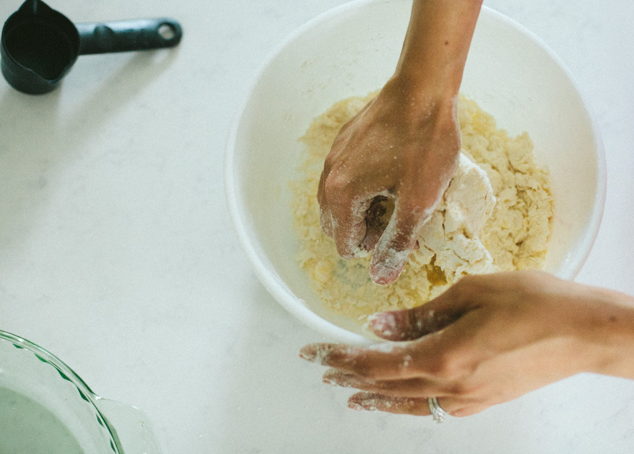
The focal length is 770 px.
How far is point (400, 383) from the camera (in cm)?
43.2
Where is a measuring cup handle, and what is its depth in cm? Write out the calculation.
Pixel: (128, 35)
Endpoints: (80, 39), (181, 32)
Span in the image = √((181 - 80)² + (39 - 32)²) = 101 px
Real span ≈ 7.8 cm
Depth = focal length · real span / span in the image = 770 · 7.8 / 101 = 59.5 cm
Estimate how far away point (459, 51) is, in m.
0.449
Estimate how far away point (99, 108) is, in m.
0.603
